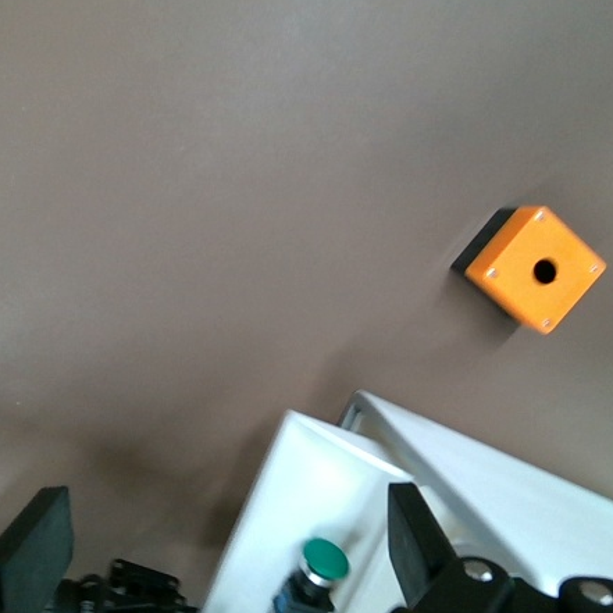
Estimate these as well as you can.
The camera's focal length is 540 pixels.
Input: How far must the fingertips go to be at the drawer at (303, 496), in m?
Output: around 0.274m
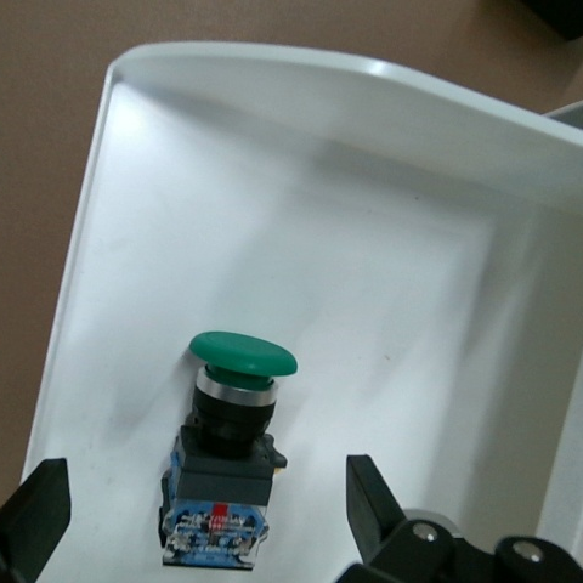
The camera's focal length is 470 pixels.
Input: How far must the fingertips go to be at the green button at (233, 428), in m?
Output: around 0.017m
